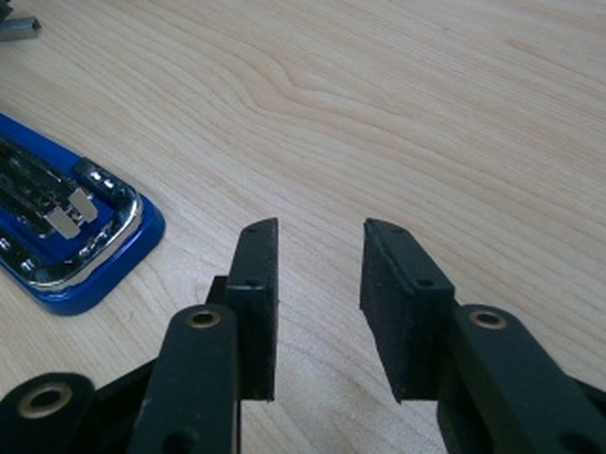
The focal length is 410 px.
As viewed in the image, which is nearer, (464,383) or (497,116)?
(464,383)

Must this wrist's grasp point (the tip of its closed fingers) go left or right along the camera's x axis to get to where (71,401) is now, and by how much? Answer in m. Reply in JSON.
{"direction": "left", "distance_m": 0.036}

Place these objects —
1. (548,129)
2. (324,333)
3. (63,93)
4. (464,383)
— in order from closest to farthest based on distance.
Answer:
(464,383), (324,333), (548,129), (63,93)

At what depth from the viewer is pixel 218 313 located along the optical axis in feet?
0.23

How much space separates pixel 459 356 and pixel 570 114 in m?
0.19

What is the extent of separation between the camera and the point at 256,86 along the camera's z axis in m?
0.23

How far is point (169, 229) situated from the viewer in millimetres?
174

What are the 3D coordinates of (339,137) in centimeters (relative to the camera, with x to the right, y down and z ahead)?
(1.8, -4.4, 20.2)

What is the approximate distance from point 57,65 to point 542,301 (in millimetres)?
287

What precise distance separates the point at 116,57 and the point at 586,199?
0.863 ft

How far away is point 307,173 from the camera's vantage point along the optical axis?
19.0 centimetres

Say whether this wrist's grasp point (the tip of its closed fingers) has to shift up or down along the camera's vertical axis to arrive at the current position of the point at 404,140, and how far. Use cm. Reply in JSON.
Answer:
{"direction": "up", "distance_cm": 4.8}

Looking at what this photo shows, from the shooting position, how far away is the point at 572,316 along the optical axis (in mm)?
147

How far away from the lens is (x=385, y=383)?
13.6 centimetres

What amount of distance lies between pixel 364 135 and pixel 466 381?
0.508 ft

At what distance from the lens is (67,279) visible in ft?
0.47

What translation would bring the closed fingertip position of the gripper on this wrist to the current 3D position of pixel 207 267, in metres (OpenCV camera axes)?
(-0.043, 0.010, 0.050)

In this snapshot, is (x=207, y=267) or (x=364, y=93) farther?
(x=364, y=93)

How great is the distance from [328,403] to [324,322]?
28 mm

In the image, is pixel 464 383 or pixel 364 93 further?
pixel 364 93

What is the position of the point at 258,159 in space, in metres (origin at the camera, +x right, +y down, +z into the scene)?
(-0.021, -0.032, 0.196)

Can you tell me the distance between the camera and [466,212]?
174mm

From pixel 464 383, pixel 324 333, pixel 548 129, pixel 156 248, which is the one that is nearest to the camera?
pixel 464 383

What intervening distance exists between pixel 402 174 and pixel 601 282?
0.278 feet

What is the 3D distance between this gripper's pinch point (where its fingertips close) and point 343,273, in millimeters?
50

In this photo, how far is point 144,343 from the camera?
0.15m

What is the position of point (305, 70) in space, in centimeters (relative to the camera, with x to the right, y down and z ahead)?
(0.1, -8.9, 23.3)
